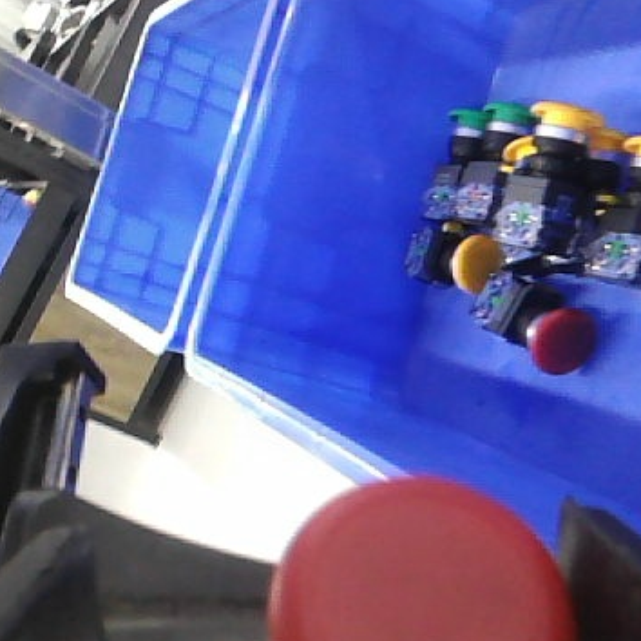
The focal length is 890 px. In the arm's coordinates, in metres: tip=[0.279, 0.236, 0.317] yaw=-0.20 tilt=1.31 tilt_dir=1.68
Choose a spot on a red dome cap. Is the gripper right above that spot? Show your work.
Red dome cap: at (420, 621)
Going straight down, the gripper lands at: (328, 584)
Error right in the image ≈ 0.011 m
Error up in the image ≈ -0.007 m
Image right, in the arm's axes = (cos(yaw), sin(yaw)) = (cos(-0.20), sin(-0.20)) = (0.980, -0.199)
Image up, in the arm's axes = (-sin(yaw), cos(yaw)) = (0.199, 0.980)
Move = error right · image right + error up · image up = 0.011 · (0.980, -0.199) + (-0.007) · (0.199, 0.980) = (0.009, -0.009) m
New position = tip + move = (0.279, 0.236) + (0.009, -0.009) = (0.288, 0.227) m
Length of the move = √(0.009² + (-0.009)²) = 0.013 m
Lined up (within 0.02 m)? 0.013 < 0.02, so yes
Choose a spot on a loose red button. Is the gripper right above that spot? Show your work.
Loose red button: at (564, 339)
Going straight down, the gripper lands at: (328, 584)
Error right in the image ≈ -0.090 m (measured parallel to the ground, though from here the point appears right of the landing spot)
Error up in the image ≈ 0.286 m
Image right, in the arm's axes = (cos(yaw), sin(yaw)) = (cos(-0.20), sin(-0.20)) = (0.980, -0.199)
Image up, in the arm's axes = (-sin(yaw), cos(yaw)) = (0.199, 0.980)
Move = error right · image right + error up · image up = -0.090 · (0.980, -0.199) + 0.286 · (0.199, 0.980) = (-0.031, 0.298) m
New position = tip + move = (0.279, 0.236) + (-0.031, 0.298) = (0.248, 0.534) m
Length of the move = √((-0.031)² + 0.298²) = 0.300 m
Lined up (within 0.02 m)? 0.300 ≥ 0.02, so no
